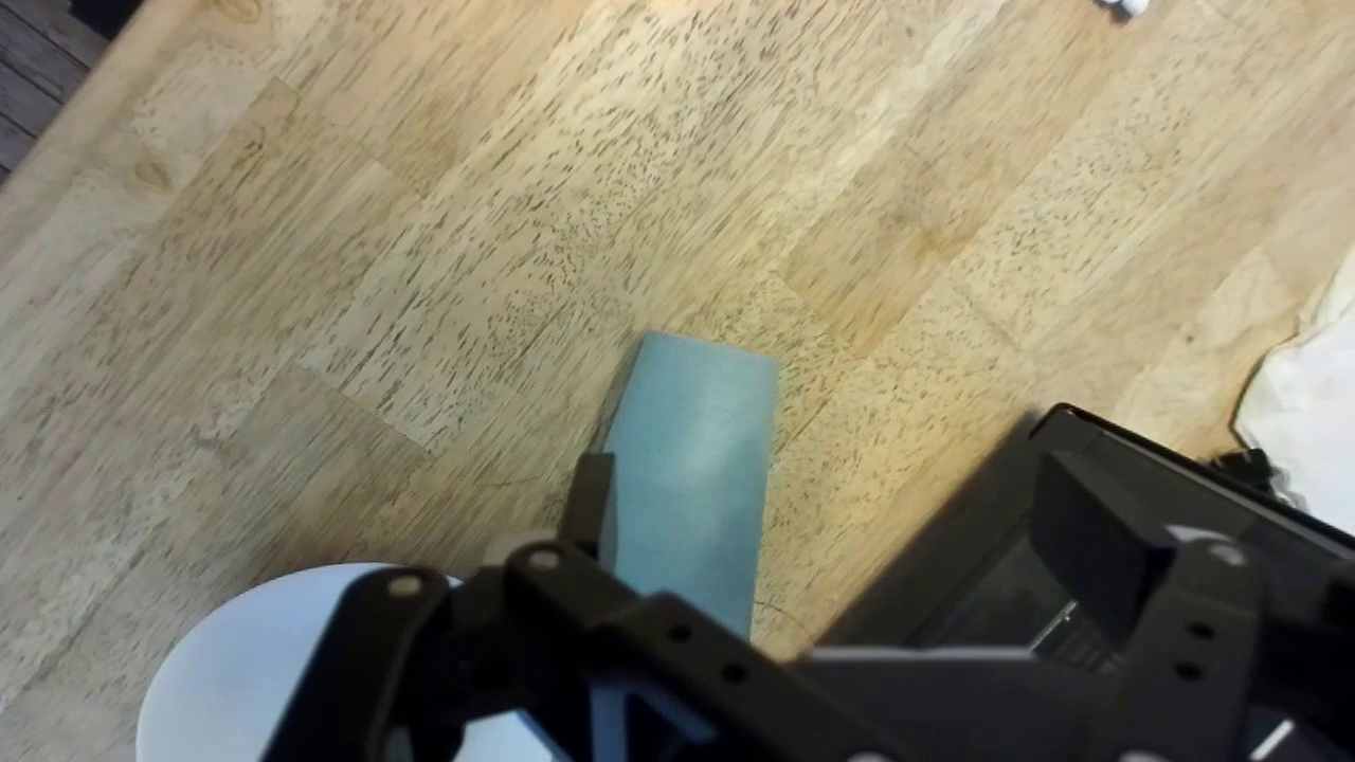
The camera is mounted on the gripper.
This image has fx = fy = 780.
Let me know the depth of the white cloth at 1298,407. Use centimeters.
42.9

